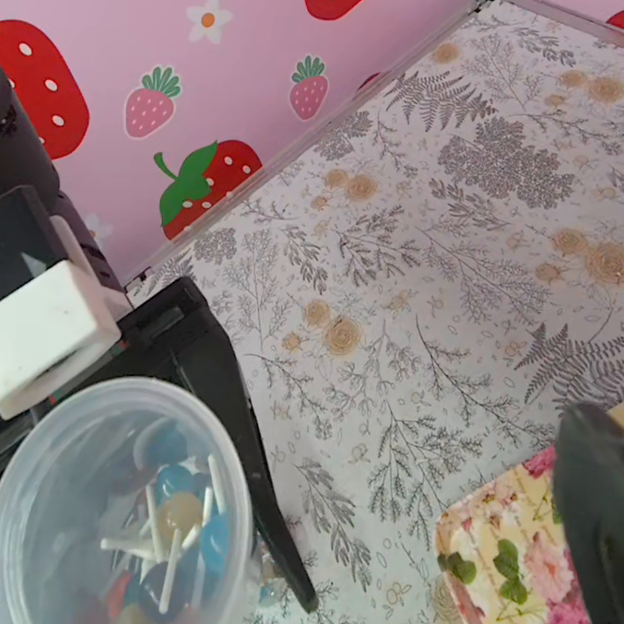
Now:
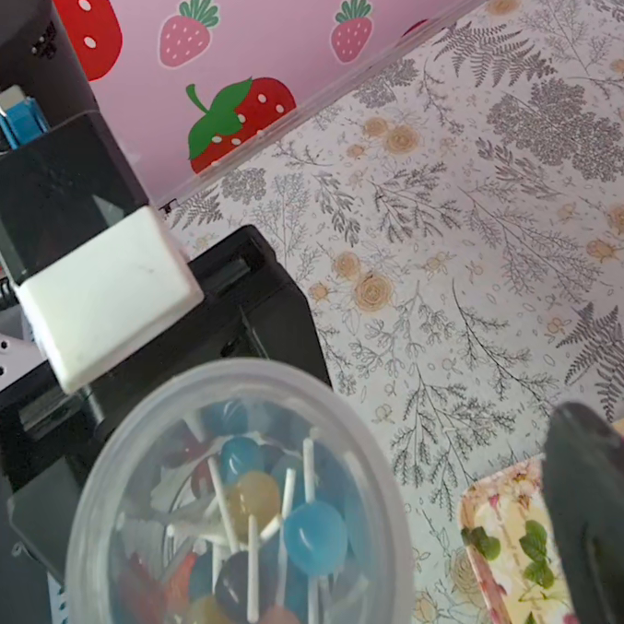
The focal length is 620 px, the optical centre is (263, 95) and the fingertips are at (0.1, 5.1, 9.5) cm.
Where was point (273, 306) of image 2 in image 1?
[199, 345]
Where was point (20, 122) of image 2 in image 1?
out of view
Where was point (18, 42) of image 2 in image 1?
out of view
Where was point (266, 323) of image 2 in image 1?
[193, 361]
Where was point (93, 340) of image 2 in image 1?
[18, 369]
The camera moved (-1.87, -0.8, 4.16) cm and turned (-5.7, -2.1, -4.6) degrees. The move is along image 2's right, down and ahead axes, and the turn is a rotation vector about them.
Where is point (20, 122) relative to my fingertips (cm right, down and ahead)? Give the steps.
In image 1: out of view, so can't triangulate
Depth by eye ≈ 15.9 cm
Right of the camera = (x − centre x) × depth ÷ focal length = (20 − 263) × 15.9 ÷ 620 = -6.2 cm
Down from the camera = (y − centre y) × depth ÷ focal length = (122 − 95) × 15.9 ÷ 620 = 0.7 cm
Offset = (right, down, depth) − fingertips = (-6.2, 0.7, 15.9) − (0.1, 5.1, 9.5) = (-6.3, -4.4, 6.4) cm
Between the fingers? no
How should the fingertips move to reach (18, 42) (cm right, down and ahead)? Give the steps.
In image 1: out of view, so can't triangulate
Depth by eye ≈ 18.8 cm
Right of the camera = (x − centre x) × depth ÷ focal length = (18 − 263) × 18.8 ÷ 620 = -7.4 cm
Down from the camera = (y − centre y) × depth ÷ focal length = (42 − 95) × 18.8 ÷ 620 = -1.6 cm
Offset = (right, down, depth) − fingertips = (-7.4, -1.6, 18.8) − (0.1, 5.1, 9.5) = (-7.5, -6.7, 9.3) cm
Between the fingers? no
